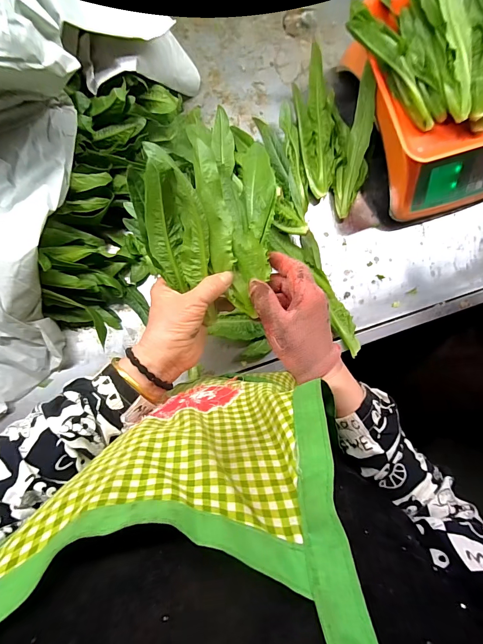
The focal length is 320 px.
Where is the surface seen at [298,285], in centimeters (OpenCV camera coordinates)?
(5.8, -3.7, 32.5)

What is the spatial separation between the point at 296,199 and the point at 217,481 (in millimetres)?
420

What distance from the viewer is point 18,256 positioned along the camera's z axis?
14.28 inches

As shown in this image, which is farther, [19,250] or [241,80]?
[241,80]

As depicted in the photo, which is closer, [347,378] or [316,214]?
[347,378]

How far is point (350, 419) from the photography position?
31.8 centimetres

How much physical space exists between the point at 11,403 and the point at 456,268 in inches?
28.72

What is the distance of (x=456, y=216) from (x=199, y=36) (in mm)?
517

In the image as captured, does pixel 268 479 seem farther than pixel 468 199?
No

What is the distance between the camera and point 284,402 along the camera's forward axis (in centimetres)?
25.6

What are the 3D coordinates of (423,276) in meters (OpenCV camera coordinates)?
(0.305, -0.077, 0.542)

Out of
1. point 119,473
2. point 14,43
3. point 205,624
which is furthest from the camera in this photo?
point 14,43

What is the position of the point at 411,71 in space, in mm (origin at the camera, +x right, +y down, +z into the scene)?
(210, -309, 400)

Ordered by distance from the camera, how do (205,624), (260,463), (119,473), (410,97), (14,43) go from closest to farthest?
(205,624)
(119,473)
(260,463)
(14,43)
(410,97)

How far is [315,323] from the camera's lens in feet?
1.035

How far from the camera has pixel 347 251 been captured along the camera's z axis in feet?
1.758

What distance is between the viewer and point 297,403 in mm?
249

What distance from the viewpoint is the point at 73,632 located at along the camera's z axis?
5.42 inches

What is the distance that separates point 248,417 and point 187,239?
18.1cm

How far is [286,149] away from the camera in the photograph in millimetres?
500

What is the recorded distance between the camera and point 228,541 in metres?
0.159

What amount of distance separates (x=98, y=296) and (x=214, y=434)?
1.003 ft

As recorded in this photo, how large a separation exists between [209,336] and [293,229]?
0.676 ft
